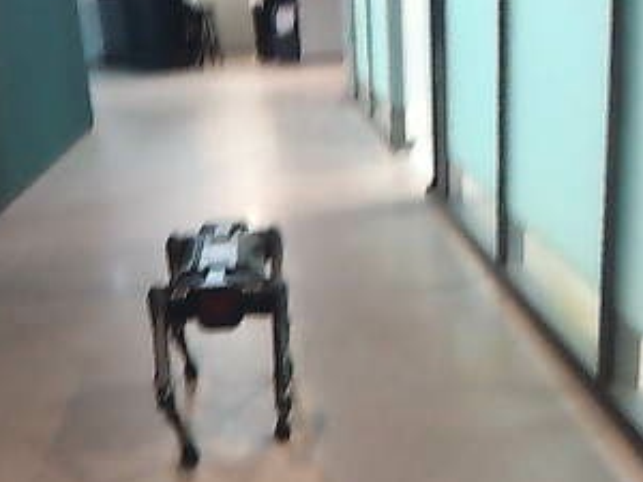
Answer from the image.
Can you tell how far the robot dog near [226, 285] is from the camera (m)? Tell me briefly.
In camera coordinates, the robot dog near [226, 285] has a depth of 2.02 metres.
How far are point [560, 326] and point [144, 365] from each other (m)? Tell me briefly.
The real-world distance between point [560, 326] and point [144, 365] is approximately 1.14 metres.
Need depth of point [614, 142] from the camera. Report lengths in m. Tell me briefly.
The camera sees point [614, 142] at a depth of 2.15 metres.
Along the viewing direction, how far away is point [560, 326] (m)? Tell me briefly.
Measured from the camera, point [560, 326] is 2.67 metres away.
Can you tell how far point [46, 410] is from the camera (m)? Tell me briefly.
Point [46, 410] has a depth from the camera of 2.46 metres.
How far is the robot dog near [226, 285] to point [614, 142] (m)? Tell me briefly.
The robot dog near [226, 285] and point [614, 142] sit about 0.87 metres from each other.
